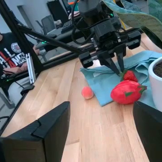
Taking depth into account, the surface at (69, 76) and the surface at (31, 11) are 436.6 centimeters apart.
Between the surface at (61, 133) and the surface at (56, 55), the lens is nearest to the surface at (61, 133).
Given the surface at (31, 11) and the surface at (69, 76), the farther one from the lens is the surface at (31, 11).
